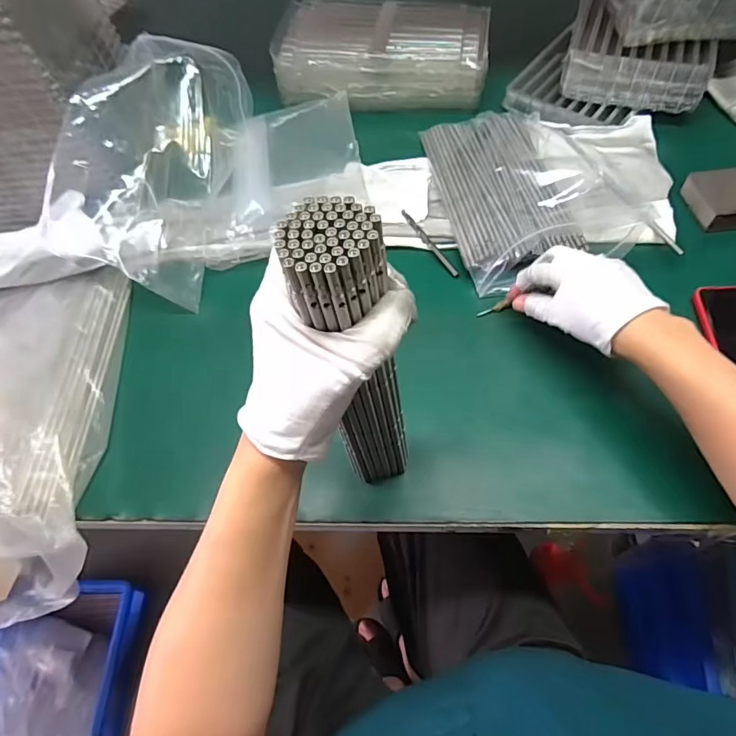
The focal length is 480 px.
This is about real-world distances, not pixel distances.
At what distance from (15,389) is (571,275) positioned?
49.5cm

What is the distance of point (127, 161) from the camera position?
535mm

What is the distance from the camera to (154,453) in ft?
1.644

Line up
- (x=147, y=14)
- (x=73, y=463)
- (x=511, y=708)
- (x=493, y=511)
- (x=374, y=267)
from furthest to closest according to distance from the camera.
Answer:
(x=147, y=14), (x=73, y=463), (x=493, y=511), (x=511, y=708), (x=374, y=267)

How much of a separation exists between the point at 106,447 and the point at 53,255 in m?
0.214

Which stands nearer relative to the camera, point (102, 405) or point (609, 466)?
point (609, 466)

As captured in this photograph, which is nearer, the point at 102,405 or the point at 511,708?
the point at 511,708

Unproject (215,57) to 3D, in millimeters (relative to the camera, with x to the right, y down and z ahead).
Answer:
(-166, -341, 544)

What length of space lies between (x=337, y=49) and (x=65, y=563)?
2.139 feet

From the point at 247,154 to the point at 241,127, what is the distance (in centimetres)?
4.8

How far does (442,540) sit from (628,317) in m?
0.315

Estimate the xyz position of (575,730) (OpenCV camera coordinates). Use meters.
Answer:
(0.101, 0.177, 0.222)

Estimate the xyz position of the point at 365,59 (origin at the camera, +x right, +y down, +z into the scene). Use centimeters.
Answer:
(-0.2, -39.8, 63.3)

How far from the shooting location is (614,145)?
58.4 centimetres

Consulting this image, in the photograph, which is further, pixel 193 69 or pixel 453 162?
pixel 453 162

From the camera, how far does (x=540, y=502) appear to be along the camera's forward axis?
38.9 cm

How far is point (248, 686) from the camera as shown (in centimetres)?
28.7

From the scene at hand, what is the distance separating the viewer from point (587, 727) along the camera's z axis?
221 mm

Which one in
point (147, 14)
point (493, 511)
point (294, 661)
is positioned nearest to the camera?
point (493, 511)

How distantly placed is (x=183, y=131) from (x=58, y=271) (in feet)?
0.653

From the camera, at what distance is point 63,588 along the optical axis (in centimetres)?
37.9

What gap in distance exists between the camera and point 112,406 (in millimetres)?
474

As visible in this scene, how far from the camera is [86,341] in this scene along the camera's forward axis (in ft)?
1.632
